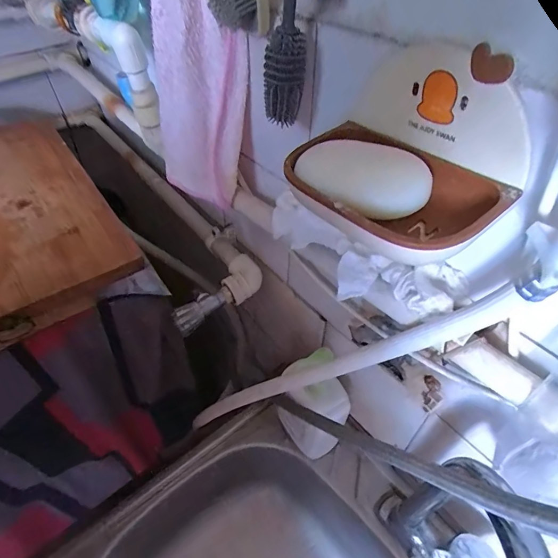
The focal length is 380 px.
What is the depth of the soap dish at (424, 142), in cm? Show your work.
Endpoints: (335, 227), (511, 55)
Real span ≈ 14.9 cm
Span in the image = sqrt((511 - 335)^2 + (227 - 55)^2) = 246 px
Distance = focal length * real span / span in the image = 380 * 14.9 / 246 = 23.0 cm
